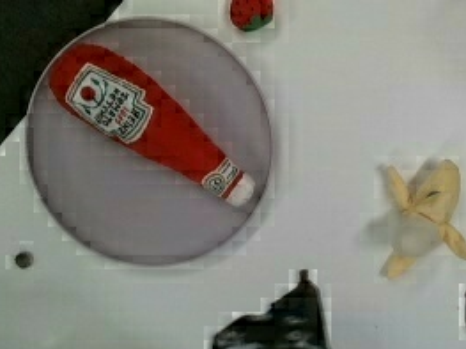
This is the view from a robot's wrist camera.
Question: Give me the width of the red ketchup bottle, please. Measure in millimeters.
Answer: 57mm

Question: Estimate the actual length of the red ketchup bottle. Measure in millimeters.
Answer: 210mm

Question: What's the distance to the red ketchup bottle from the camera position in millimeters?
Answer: 483mm

